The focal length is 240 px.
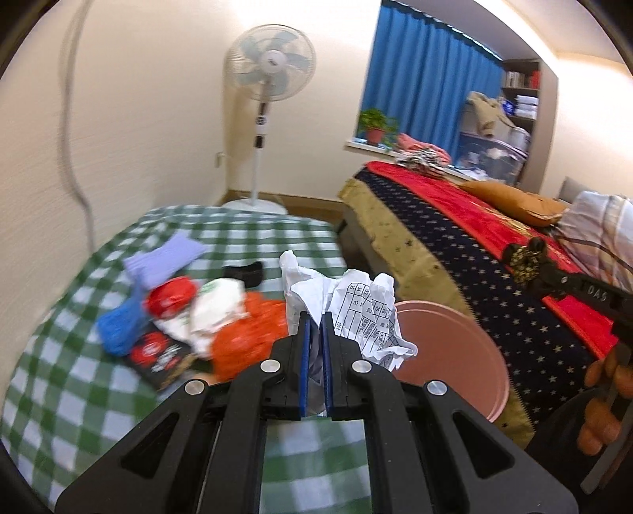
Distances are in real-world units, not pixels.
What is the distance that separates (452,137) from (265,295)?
2.620 m

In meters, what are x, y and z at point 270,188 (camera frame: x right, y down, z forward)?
(-0.300, -0.461, 1.555)

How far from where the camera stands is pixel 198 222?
50.3 cm

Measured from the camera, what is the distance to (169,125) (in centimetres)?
53.6

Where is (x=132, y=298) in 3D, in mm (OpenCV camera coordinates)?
(-216, 47, 225)

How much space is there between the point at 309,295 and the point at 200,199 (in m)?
1.051

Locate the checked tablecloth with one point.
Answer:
(59, 395)

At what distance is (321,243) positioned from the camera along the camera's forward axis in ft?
1.641

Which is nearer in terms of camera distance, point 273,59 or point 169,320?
point 169,320

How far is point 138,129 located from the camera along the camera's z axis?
389 millimetres

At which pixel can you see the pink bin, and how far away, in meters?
(454, 347), 0.382 meters

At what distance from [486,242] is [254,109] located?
1.446 metres

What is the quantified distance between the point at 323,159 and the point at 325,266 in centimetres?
126.9

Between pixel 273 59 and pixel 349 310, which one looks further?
pixel 273 59

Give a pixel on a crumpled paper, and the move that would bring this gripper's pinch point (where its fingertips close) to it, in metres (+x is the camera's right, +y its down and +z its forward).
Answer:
[357,312], offset (0.024, -0.003, 0.006)

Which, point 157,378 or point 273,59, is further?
point 273,59

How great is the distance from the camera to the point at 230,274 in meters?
0.342

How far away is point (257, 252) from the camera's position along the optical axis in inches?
17.38

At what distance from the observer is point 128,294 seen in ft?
0.901

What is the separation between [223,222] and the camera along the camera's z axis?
1.698ft
